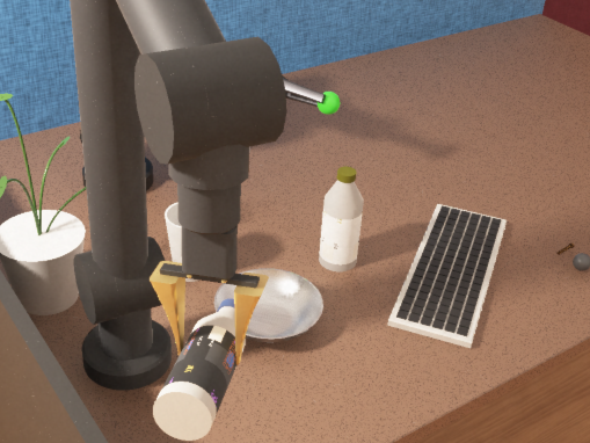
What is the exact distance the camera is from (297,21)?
2.001 metres

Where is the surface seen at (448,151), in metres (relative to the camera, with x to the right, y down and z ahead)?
(0.321, -0.147, 1.788)

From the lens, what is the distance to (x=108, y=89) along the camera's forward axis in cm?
93.8

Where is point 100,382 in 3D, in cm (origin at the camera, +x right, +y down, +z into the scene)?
(-26.8, 22.1, 117.7)

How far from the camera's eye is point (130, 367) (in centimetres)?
117.0

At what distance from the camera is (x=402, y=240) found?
1.513m

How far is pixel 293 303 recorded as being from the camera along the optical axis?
4.401 feet

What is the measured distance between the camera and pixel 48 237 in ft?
4.153

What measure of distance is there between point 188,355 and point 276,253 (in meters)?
0.637

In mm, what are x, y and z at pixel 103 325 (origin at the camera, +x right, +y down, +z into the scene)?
(-259, 140, 1155)

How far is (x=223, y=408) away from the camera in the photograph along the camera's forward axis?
116.4 cm

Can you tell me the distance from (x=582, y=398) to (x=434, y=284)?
898 mm

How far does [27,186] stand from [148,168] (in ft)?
0.747

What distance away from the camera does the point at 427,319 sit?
1.314 m

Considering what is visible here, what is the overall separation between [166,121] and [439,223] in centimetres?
91.8

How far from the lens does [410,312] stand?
1328 millimetres

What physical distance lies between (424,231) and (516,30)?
107.1cm
